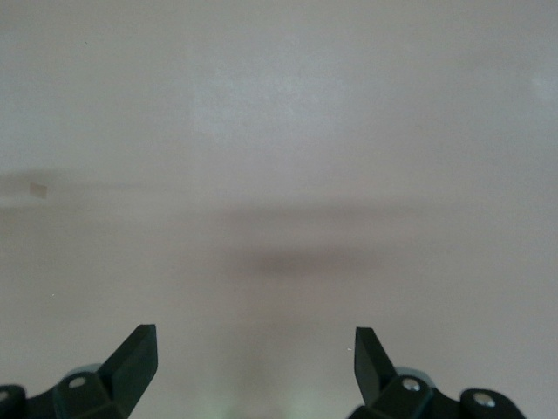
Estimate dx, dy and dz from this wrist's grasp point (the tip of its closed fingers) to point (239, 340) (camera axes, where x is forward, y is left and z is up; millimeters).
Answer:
(462, 67, -180)

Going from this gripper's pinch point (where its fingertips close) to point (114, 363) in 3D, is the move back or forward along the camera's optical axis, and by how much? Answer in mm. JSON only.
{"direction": "back", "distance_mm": 47}

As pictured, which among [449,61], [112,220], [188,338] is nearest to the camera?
[449,61]

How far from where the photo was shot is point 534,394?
633 mm

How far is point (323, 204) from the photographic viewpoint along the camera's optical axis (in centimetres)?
57.5

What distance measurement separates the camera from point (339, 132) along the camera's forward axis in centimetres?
55.2

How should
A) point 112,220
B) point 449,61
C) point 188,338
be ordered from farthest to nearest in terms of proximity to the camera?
point 188,338, point 112,220, point 449,61

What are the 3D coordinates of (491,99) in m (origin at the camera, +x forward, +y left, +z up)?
(0.536, -0.337, 0.178)

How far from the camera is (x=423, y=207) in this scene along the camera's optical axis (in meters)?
0.57

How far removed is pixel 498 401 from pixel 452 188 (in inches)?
20.93

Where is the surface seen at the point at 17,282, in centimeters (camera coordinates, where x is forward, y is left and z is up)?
(61.3, 48.5, -13.1)

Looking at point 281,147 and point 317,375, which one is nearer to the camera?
point 281,147

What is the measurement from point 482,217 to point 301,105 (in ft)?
1.19

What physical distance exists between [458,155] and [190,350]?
58.8cm

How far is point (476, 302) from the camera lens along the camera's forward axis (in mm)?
601

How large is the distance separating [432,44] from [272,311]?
1.700 ft

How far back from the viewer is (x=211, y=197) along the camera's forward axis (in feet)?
1.89

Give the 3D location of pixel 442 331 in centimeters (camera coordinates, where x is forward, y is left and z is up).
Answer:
(61.3, -29.5, -22.0)

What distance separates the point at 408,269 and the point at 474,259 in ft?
0.38

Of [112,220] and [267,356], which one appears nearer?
[112,220]

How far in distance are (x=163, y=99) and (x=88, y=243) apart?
0.944 ft

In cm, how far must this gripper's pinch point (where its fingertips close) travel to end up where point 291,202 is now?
41.9

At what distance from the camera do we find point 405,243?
584 mm

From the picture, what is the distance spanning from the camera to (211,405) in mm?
655

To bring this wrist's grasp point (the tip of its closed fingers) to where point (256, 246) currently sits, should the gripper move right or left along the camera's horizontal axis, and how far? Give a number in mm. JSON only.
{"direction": "left", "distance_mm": 32}

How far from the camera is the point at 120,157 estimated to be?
0.57m

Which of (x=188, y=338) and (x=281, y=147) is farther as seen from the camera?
(x=188, y=338)
